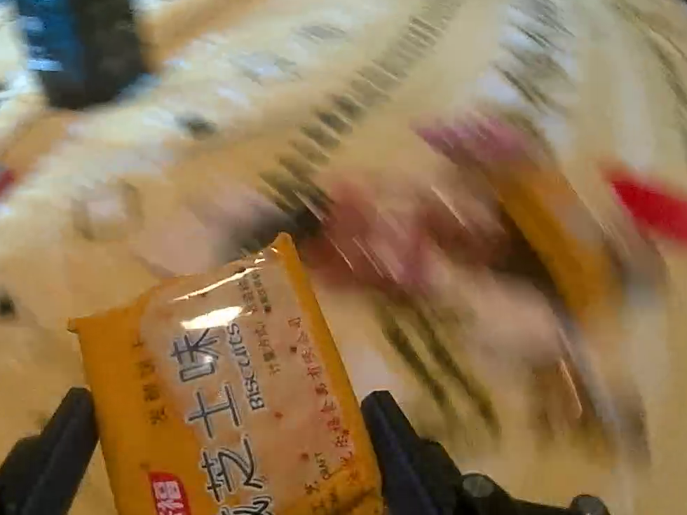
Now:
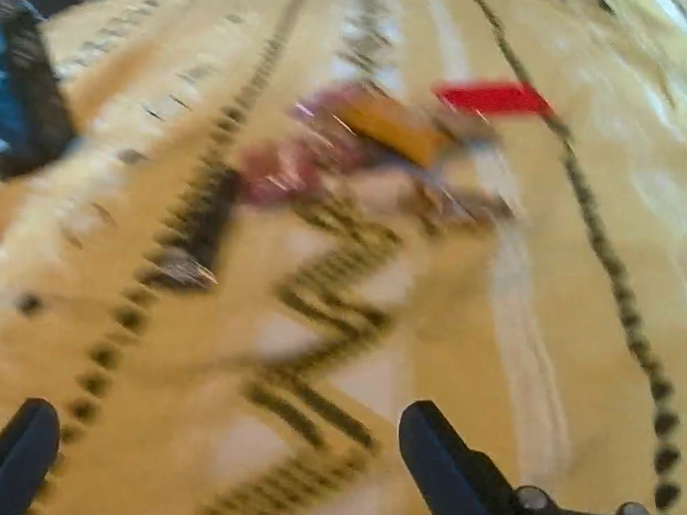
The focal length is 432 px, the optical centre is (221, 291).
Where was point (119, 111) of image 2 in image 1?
[208, 56]
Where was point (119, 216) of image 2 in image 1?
[151, 211]
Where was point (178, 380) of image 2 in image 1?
hidden
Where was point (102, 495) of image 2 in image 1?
out of view
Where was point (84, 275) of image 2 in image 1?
[76, 289]
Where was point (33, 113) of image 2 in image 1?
[92, 37]
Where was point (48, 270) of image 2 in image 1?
[42, 261]
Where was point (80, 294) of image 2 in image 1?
[62, 318]
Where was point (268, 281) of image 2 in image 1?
hidden
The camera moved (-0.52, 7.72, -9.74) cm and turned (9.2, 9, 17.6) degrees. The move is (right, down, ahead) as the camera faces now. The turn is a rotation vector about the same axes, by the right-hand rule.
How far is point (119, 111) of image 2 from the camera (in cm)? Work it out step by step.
In image 1: (208, 56)
Lens distortion: too large to triangulate
Depth: about 48.2 cm
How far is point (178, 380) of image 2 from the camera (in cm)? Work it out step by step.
In image 1: hidden, so can't triangulate
Depth: about 23.4 cm
